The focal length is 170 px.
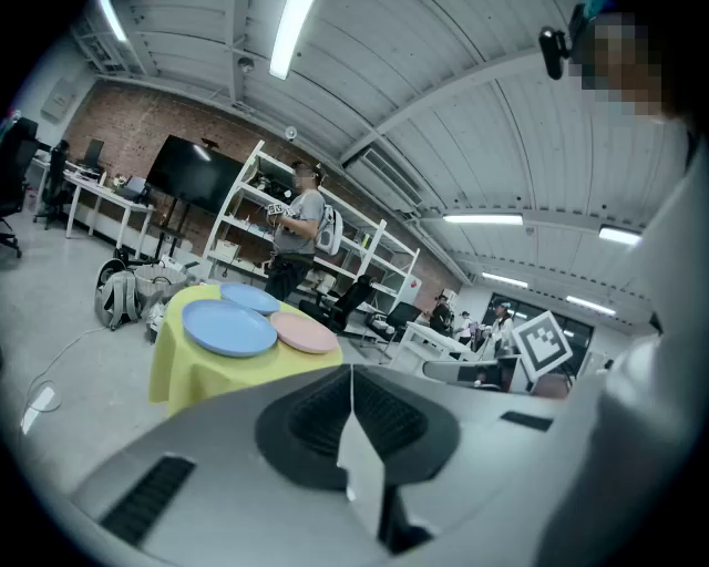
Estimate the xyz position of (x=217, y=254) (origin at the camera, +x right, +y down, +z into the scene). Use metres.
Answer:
(-1.483, -0.327, 1.565)

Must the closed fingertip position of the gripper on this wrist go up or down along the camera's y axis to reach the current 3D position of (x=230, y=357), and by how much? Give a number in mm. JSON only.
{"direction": "down", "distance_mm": 102}

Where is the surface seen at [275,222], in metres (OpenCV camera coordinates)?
(-0.536, -0.437, 1.092)

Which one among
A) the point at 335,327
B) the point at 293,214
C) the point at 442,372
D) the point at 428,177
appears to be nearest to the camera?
the point at 442,372

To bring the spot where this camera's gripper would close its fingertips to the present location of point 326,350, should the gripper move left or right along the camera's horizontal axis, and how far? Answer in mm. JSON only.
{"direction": "left", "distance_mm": 85}

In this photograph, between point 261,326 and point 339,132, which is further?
point 339,132

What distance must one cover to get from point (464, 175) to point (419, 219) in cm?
133.6

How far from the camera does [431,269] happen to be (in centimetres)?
433.1

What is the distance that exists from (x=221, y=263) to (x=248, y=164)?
1.364 metres

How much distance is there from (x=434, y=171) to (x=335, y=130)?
5.129ft

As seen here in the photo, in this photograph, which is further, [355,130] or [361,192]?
[361,192]

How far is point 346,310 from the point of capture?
188.7 cm

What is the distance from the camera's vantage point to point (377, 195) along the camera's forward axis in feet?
9.116

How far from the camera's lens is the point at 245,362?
0.302 meters

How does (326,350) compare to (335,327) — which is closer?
(326,350)

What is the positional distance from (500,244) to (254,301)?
4165 millimetres

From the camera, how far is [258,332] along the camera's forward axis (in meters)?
0.427

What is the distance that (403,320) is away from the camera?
246.4cm

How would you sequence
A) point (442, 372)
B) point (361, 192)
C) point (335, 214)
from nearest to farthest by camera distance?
point (442, 372) → point (335, 214) → point (361, 192)

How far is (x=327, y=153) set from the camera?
2.307 meters

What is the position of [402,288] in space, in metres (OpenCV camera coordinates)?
(0.920, 0.091, 2.894)

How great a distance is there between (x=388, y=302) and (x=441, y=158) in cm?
248.9

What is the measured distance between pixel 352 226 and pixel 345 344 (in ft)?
6.549

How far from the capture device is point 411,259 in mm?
3676

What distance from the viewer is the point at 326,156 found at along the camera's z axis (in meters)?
2.227

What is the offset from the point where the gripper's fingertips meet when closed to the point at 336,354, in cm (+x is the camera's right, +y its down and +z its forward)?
(-5.8, 19.2, 43.5)

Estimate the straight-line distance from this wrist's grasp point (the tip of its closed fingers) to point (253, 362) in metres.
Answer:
0.326
